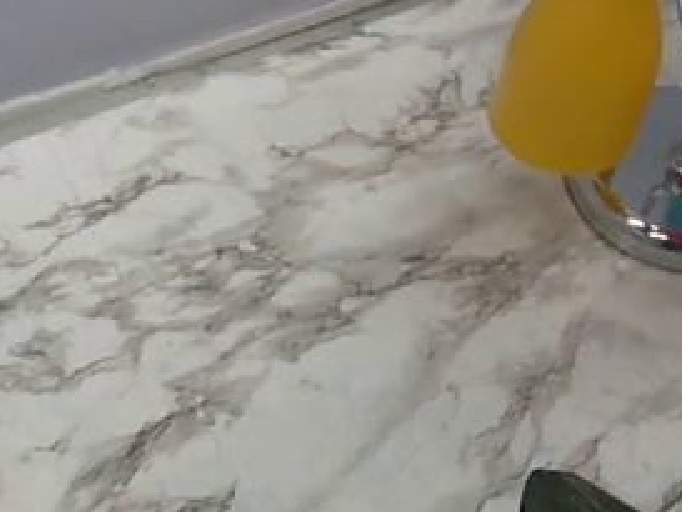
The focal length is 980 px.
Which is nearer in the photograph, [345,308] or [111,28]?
[345,308]

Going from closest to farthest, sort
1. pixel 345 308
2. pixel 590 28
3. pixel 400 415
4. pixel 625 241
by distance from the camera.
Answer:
1. pixel 590 28
2. pixel 400 415
3. pixel 345 308
4. pixel 625 241

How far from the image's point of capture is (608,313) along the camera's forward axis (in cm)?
58.3

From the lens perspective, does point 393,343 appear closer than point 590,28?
No

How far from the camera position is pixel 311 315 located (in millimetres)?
564

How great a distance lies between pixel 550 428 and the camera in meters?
0.530

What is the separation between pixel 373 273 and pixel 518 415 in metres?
0.121

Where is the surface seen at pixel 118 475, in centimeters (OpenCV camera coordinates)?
(-11.4, 11.3, 49.0)

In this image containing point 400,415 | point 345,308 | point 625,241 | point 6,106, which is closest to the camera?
point 400,415

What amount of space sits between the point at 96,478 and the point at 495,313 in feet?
0.806

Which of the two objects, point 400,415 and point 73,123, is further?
point 73,123

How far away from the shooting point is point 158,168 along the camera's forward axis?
0.626 metres

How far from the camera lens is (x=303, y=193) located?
62.3cm

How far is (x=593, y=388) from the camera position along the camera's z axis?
0.548 meters

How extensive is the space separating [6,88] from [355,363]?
1.009 ft

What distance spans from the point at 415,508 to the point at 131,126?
1.041ft

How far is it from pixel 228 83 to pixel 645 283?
0.303m

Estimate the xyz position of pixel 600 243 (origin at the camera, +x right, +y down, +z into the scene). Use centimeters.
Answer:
(15.9, -0.6, 61.6)

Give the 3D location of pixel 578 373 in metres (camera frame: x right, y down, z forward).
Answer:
(0.133, 0.066, 0.554)

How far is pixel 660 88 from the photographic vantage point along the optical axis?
681 mm

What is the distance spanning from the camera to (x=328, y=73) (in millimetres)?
694

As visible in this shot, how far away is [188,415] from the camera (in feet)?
1.693

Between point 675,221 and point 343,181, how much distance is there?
20.4cm
